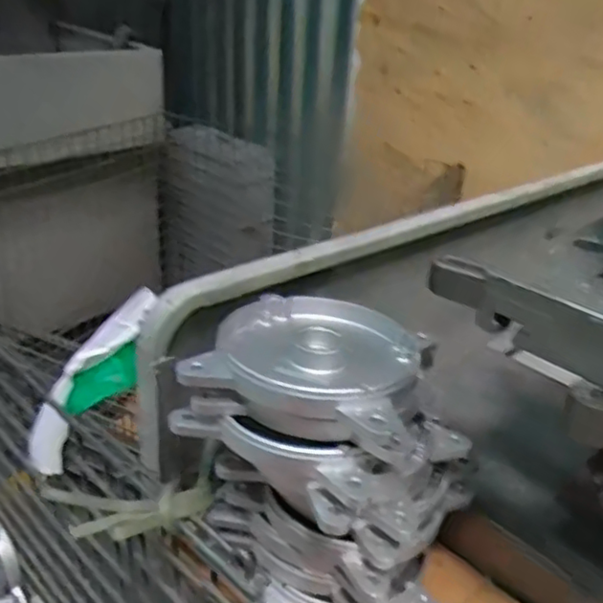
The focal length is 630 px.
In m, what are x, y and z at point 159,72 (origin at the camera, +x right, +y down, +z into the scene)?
(-0.473, -0.763, 2.108)

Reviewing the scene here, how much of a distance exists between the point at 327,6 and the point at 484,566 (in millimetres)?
1889

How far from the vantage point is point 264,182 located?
2.163 metres

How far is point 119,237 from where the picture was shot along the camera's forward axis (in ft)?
6.970

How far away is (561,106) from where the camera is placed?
1507mm

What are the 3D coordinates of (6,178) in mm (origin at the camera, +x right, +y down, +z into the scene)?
(-677, -282, 1453)

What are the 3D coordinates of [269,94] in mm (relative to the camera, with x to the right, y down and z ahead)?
(-122, -785, 2401)

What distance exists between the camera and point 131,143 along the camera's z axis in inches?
75.64

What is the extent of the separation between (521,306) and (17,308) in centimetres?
178.6

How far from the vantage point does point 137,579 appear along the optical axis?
1.927 ft

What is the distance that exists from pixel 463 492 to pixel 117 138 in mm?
1614

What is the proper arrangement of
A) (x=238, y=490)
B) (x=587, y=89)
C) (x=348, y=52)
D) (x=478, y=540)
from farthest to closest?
(x=348, y=52), (x=587, y=89), (x=478, y=540), (x=238, y=490)

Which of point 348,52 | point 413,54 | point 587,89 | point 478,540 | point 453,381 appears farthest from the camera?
point 348,52

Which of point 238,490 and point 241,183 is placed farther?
point 241,183

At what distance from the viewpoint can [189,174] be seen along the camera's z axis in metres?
2.187

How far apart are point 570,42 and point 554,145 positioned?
0.786 ft

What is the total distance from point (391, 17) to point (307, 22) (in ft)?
1.708

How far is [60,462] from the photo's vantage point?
603 mm

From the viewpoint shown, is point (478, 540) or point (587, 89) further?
point (587, 89)

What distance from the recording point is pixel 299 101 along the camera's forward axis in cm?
233.7

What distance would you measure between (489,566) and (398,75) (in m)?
1.427

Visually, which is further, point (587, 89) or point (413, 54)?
point (413, 54)

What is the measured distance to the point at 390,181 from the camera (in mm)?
1795
